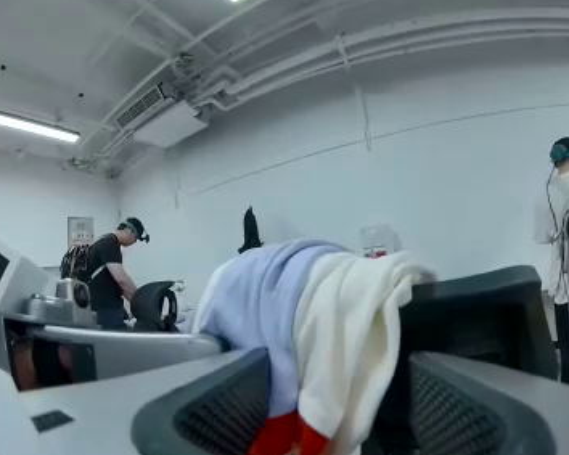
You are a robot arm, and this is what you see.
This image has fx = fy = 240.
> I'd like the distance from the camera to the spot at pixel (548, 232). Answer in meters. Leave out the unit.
0.77
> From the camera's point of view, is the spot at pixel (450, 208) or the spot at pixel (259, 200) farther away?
spot at pixel (259, 200)
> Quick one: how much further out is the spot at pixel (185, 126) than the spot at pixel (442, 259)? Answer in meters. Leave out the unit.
1.06
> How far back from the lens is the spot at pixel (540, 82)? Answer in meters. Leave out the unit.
1.16
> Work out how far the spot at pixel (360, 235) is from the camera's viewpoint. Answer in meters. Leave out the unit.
1.79
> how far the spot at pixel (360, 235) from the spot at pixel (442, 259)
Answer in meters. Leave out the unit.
0.70
